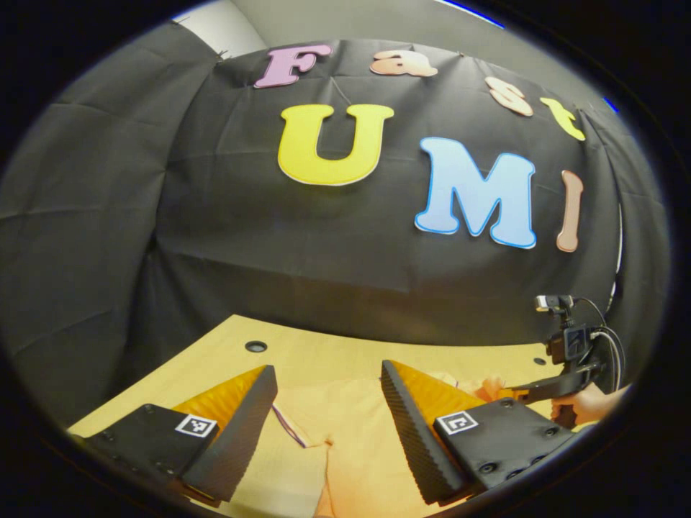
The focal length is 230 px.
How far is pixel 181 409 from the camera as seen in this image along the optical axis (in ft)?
0.213

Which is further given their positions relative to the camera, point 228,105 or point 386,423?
point 228,105

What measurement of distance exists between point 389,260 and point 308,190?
33.1 centimetres

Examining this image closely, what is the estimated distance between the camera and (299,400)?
0.362 metres

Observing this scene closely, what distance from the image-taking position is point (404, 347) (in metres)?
0.633

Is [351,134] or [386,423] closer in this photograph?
[386,423]

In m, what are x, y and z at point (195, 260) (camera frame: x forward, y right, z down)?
(0.691, -0.529, 0.001)

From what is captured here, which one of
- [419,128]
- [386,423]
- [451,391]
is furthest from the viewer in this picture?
[419,128]

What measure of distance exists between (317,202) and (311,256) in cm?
18.0

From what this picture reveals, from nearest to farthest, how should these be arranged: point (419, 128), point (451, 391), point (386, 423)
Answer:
point (451, 391)
point (386, 423)
point (419, 128)

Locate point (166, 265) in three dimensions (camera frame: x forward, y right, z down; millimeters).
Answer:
(705, -700, 23)

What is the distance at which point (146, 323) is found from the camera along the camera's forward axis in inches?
27.39

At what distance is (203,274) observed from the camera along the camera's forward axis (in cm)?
69.2

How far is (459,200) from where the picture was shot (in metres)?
0.597

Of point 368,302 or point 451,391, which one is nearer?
point 451,391

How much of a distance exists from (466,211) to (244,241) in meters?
0.681

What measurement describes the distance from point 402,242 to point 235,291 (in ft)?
1.823

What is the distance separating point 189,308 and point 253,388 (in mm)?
827

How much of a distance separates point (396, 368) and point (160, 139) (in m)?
1.193

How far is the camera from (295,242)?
2.162 ft

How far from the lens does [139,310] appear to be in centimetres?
66.6

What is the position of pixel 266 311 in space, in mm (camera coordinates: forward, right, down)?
(687, -251, 192)

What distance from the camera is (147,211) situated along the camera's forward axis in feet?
2.190
